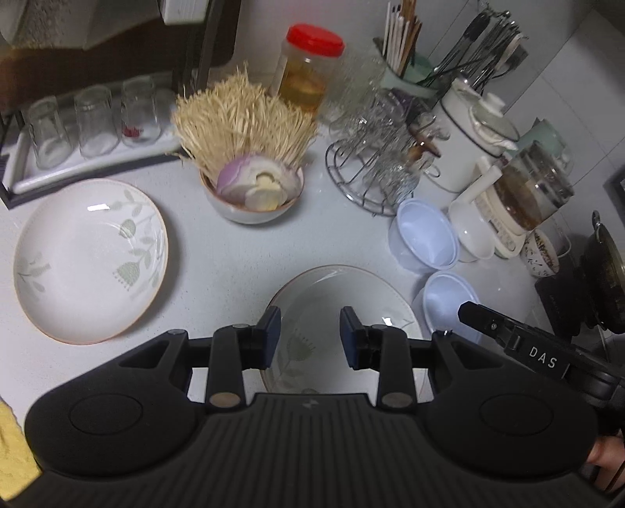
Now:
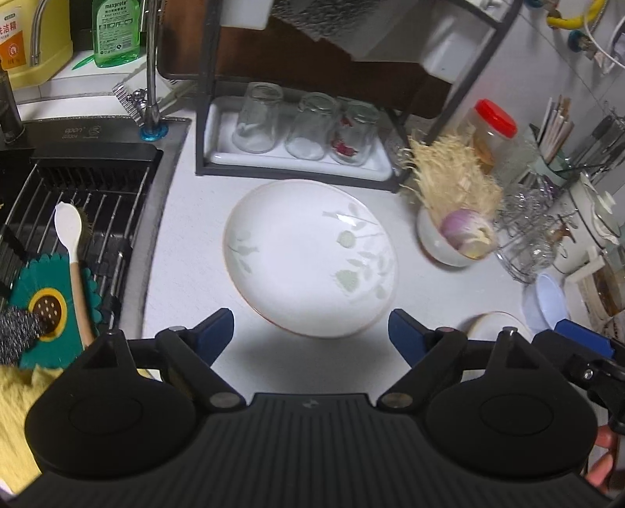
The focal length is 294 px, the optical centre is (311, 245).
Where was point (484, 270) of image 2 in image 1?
[318, 215]
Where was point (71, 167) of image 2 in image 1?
out of view
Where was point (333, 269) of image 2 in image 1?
[115, 265]
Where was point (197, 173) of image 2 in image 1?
[9, 207]
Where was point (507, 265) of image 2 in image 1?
[359, 201]
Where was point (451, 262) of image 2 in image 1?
[248, 220]
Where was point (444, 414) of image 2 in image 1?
on the gripper
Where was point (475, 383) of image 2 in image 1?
on the gripper
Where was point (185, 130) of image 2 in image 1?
[4, 167]
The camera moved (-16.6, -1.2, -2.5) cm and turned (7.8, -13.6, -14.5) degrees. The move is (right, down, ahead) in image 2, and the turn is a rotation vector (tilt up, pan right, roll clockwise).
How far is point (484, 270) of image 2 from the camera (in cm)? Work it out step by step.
Match in image 1: (318, 215)
Lens distortion: too large to triangulate
Depth ≈ 41.0 cm
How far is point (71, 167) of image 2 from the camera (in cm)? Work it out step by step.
Match in image 1: out of view, so can't triangulate
Depth ≈ 31.1 cm
